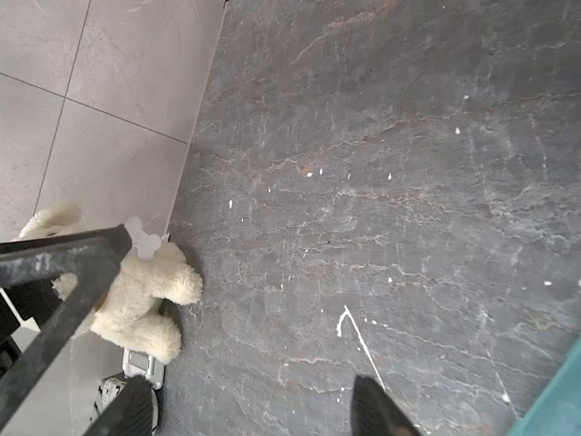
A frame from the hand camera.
From the lens, the point at (310, 197) is about 34.5 centimeters away.
Straight-line distance, the point at (292, 4) to the point at (510, 389): 40.9 centimeters.
Measured in 3D, the distance from the point at (327, 435) to the point at (310, 197) is 19.4 centimeters.
